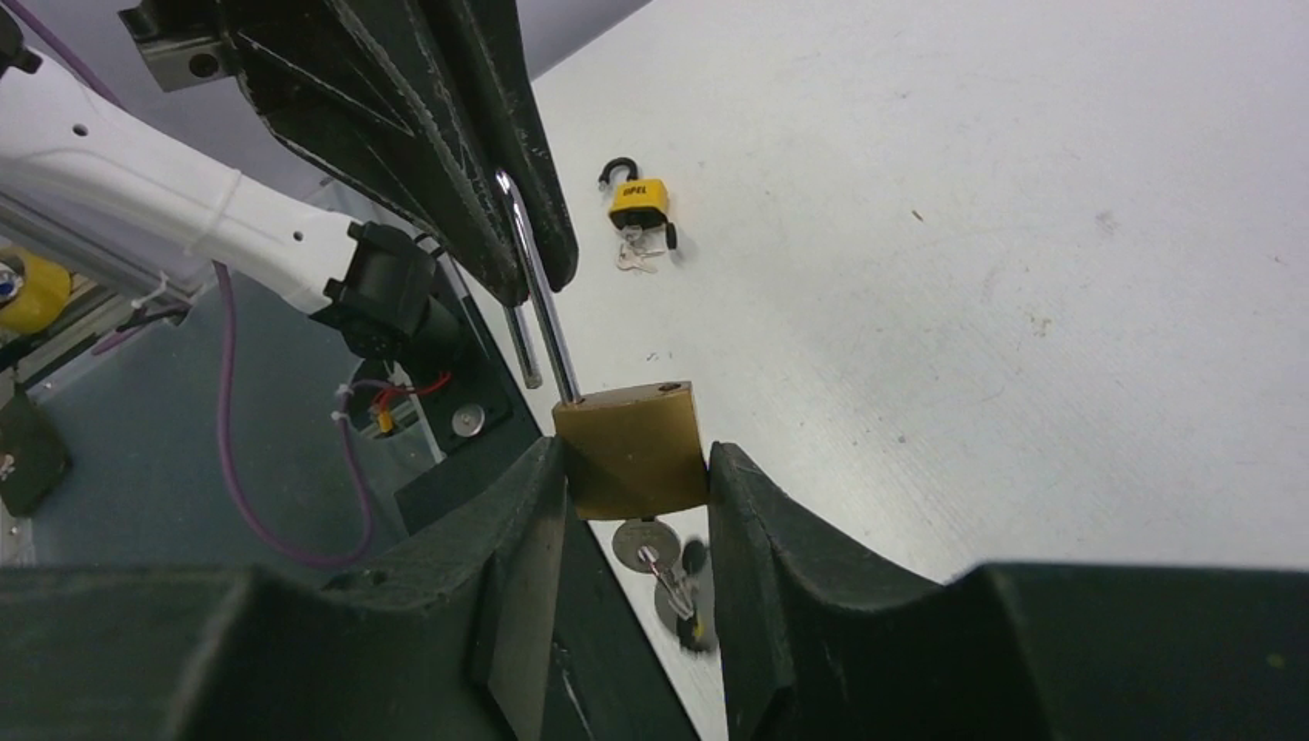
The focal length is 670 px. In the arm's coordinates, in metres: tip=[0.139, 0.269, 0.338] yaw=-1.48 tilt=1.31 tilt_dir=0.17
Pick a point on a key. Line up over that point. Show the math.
Key: at (649, 544)
Going straight down, the gripper lands at: (636, 451)
Gap right in the image ≈ -0.003 m
Gap up in the image ≈ -0.018 m
Image right, in the arm's axes = (cos(yaw), sin(yaw)) = (cos(-1.48), sin(-1.48)) = (0.091, -0.996)
Image up, in the arm's axes = (-sin(yaw), cos(yaw)) = (0.996, 0.091)
Move = gap right · image right + gap up · image up = -0.003 · (0.091, -0.996) + (-0.018) · (0.996, 0.091) = (-0.018, 0.001) m
New position = tip + move = (0.139, 0.269) + (-0.018, 0.001) = (0.121, 0.270) m
Distance to move = √((-0.018)² + 0.001²) = 0.018 m
Already lined up (within 0.02 m)? 0.018 < 0.02, so yes
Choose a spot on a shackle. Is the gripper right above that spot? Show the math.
Shackle: at (531, 270)
Going straight down, the gripper lands at: (636, 451)
Gap right in the image ≈ -0.012 m
Gap up in the image ≈ 0.029 m
Image right, in the arm's axes = (cos(yaw), sin(yaw)) = (cos(-1.48), sin(-1.48)) = (0.091, -0.996)
Image up, in the arm's axes = (-sin(yaw), cos(yaw)) = (0.996, 0.091)
Move = gap right · image right + gap up · image up = -0.012 · (0.091, -0.996) + 0.029 · (0.996, 0.091) = (0.028, 0.015) m
New position = tip + move = (0.139, 0.269) + (0.028, 0.015) = (0.167, 0.284) m
Distance to move = √(0.028² + 0.015²) = 0.032 m
Lined up (within 0.02 m)? 0.032 ≥ 0.02, so no
